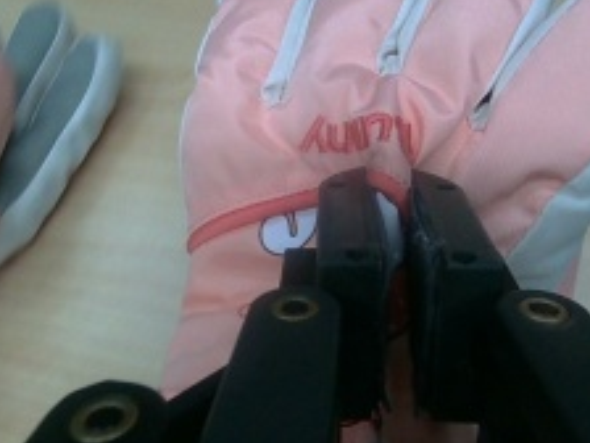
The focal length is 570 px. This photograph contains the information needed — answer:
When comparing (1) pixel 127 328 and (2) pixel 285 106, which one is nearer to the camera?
(2) pixel 285 106

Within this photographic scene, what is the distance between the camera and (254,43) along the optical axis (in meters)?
0.16

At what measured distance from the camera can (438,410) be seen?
0.08 meters

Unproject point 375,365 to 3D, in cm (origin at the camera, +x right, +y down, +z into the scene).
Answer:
(1.2, 2.0, 8.2)

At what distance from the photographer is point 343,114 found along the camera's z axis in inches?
5.41

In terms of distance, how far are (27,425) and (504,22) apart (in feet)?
0.64

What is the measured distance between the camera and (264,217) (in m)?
0.13

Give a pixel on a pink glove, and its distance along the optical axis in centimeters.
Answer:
(454, 77), 13.3 centimeters

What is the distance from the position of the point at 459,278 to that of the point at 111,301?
17.2 cm

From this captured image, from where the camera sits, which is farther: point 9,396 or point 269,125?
point 9,396

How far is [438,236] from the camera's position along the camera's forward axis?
0.08 metres

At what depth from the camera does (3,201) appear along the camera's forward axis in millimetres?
218

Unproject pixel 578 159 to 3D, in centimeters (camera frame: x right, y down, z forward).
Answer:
(5.6, -1.2, 11.0)

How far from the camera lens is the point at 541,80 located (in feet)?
0.39

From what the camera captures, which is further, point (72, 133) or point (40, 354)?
point (72, 133)

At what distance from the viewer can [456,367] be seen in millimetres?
80

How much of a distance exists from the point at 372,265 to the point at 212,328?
0.06m

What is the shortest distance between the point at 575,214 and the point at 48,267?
193mm
